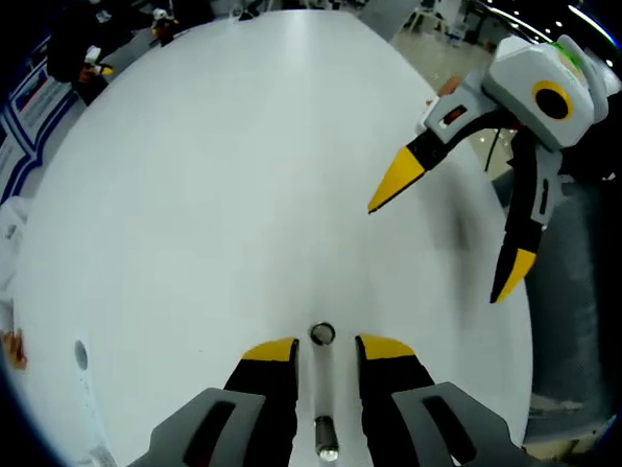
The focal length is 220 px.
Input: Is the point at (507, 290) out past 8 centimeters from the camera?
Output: Yes
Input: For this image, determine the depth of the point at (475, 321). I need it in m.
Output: 0.176
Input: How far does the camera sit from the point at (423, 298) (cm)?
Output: 18.9
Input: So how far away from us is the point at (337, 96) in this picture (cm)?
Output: 31.6
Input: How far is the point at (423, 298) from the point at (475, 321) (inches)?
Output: 3.0
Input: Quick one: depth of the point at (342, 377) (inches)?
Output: 6.3
